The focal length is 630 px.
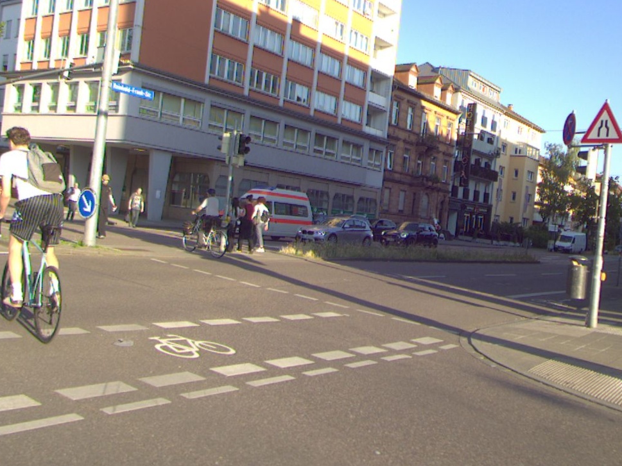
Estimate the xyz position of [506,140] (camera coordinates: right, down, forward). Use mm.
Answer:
(24110, -10962, 75893)

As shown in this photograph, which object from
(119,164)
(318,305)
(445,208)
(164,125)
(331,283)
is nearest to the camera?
(318,305)

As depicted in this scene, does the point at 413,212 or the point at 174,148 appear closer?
the point at 174,148

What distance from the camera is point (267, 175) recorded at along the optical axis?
44.6 m

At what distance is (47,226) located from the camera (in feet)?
20.5

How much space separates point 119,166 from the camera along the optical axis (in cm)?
4046

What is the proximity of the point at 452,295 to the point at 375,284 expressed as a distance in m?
1.84

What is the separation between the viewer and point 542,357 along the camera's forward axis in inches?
319

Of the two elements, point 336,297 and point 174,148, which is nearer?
point 336,297

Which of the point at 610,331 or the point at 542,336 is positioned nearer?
the point at 542,336

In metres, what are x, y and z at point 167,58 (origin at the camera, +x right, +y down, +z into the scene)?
(-8.18, -9.69, 37.28)

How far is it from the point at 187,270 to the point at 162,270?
0.52m

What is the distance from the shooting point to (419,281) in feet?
55.6

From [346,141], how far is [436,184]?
1348 cm

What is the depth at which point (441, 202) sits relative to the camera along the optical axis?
65013 mm

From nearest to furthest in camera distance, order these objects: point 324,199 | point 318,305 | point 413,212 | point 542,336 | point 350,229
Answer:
point 542,336 < point 318,305 < point 350,229 < point 324,199 < point 413,212

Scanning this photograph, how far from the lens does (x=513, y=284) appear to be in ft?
64.2

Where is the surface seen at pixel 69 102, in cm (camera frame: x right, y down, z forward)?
(-1442, -758, 3968)

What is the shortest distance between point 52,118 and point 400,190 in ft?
98.9

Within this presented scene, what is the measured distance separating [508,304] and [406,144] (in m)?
45.3

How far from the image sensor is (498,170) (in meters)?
74.9

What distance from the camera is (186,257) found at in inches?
613

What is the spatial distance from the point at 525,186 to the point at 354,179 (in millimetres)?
34189
